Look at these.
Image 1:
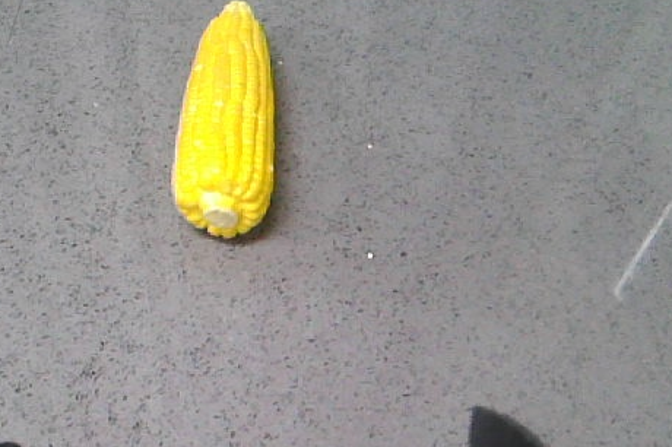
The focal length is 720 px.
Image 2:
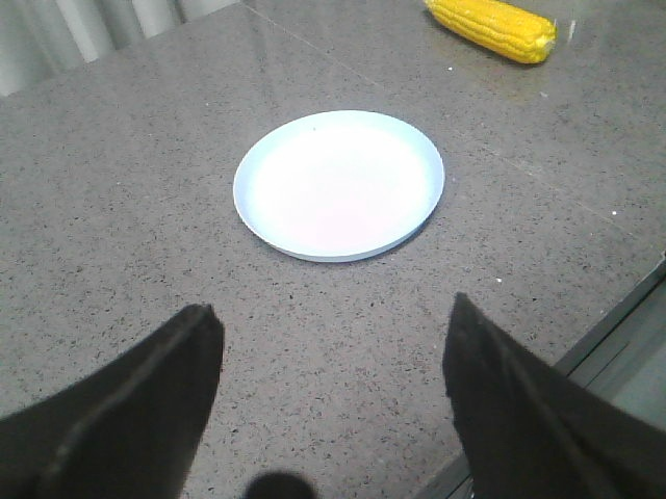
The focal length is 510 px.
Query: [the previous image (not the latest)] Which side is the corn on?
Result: Left.
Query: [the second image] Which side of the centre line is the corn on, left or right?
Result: Right.
